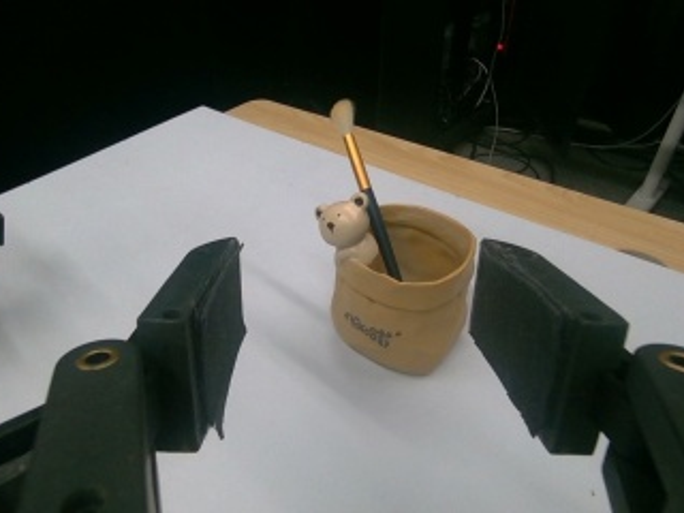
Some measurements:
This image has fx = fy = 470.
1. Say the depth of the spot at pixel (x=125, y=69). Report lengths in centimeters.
102.8 cm
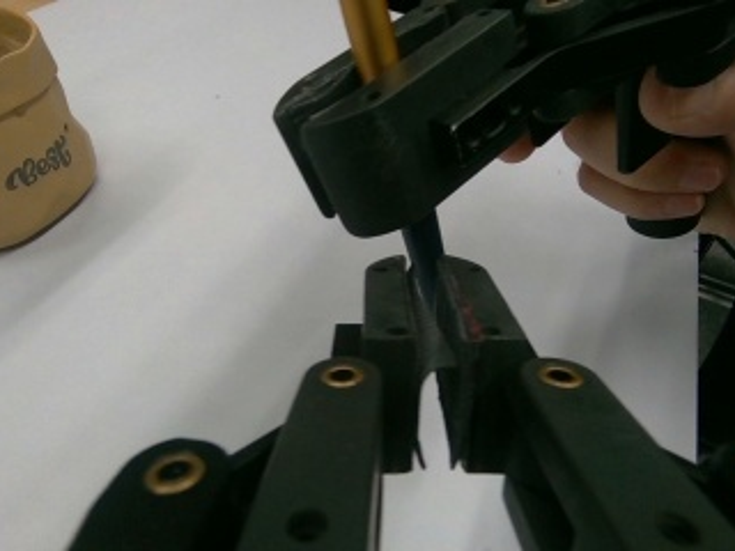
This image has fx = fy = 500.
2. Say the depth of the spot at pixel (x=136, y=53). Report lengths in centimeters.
35.9 cm
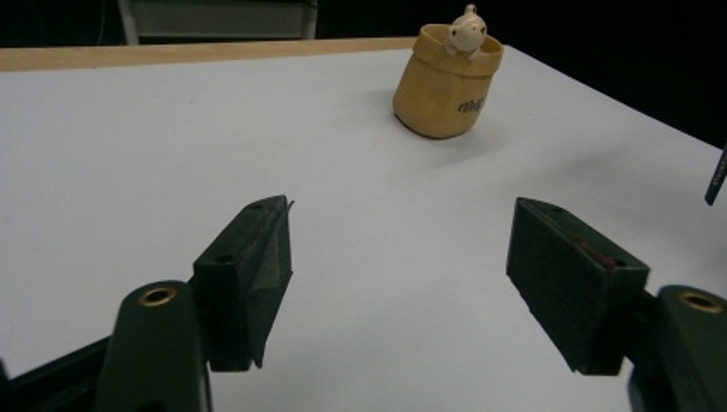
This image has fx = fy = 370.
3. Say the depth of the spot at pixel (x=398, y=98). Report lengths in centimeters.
33.5 cm
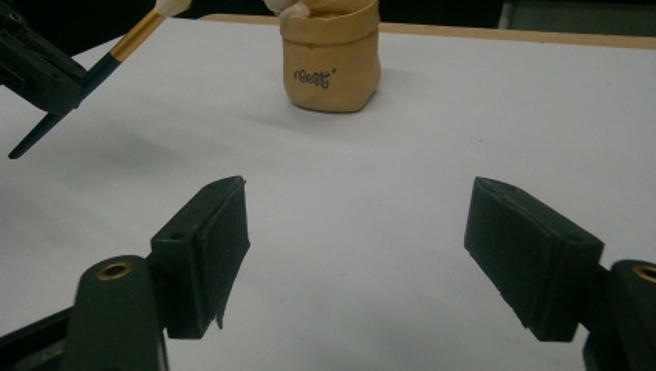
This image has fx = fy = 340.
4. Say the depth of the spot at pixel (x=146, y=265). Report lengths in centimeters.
6.3 cm
